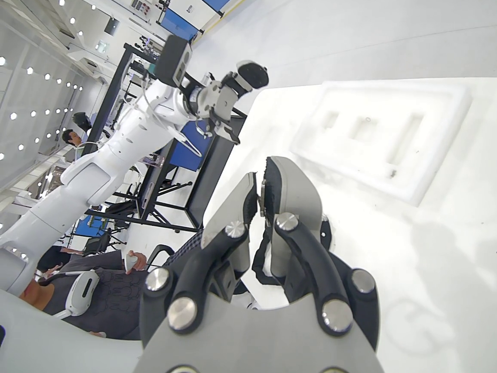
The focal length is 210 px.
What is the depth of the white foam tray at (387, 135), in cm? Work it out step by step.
Real span ≈ 21.2 cm
Edges: (356, 180), (399, 80)
Span in the image = √((399 − 356)² + (180 − 80)²) = 109 px
Distance from the camera = focal length × real span ÷ span in the image = 210 × 21.2 ÷ 109 = 40.8 cm
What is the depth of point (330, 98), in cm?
49.6
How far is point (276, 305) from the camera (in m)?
0.464
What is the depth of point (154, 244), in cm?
271.5
